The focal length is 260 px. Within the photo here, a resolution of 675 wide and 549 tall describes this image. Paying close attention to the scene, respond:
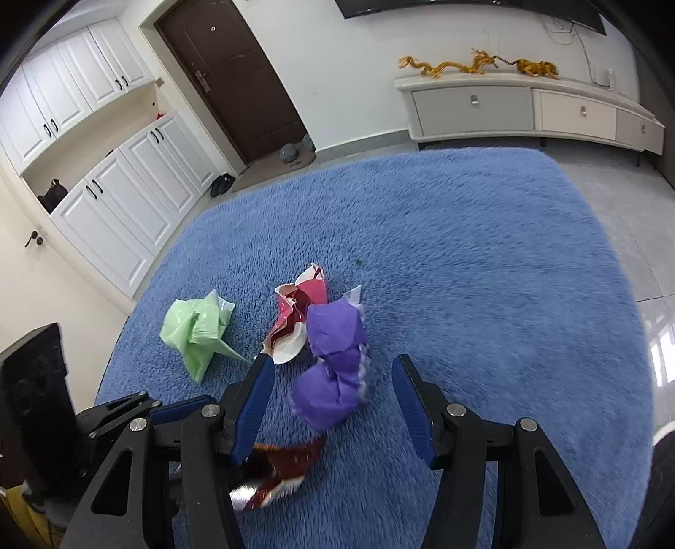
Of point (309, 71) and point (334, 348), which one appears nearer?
point (334, 348)

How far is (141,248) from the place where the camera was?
139.8 centimetres

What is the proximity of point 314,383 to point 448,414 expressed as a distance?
6.7cm

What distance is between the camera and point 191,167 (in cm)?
176.8

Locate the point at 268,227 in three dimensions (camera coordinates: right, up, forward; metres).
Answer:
(-0.073, 0.075, 0.280)

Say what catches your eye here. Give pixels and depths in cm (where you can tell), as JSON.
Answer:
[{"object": "white TV cabinet", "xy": [527, 112]}, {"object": "dark door", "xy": [236, 72]}, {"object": "brown bag", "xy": [283, 469], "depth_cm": 10.6}, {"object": "purple wrapper", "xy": [336, 363], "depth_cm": 12.1}]

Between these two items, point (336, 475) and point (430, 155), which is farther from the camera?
point (430, 155)

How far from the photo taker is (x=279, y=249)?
244 millimetres

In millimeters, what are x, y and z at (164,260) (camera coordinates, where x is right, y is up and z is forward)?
(-295, 58, 382)

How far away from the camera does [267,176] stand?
5.792 ft

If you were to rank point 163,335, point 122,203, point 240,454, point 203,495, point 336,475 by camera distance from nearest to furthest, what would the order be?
point 203,495, point 240,454, point 336,475, point 163,335, point 122,203

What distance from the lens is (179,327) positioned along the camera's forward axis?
0.18 meters

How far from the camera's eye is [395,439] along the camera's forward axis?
0.11 meters

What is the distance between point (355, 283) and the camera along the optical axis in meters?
0.18

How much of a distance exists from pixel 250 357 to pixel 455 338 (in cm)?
13.8

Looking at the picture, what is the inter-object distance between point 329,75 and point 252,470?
5.058ft

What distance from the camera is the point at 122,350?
0.28 metres

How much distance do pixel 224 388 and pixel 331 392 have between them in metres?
0.10
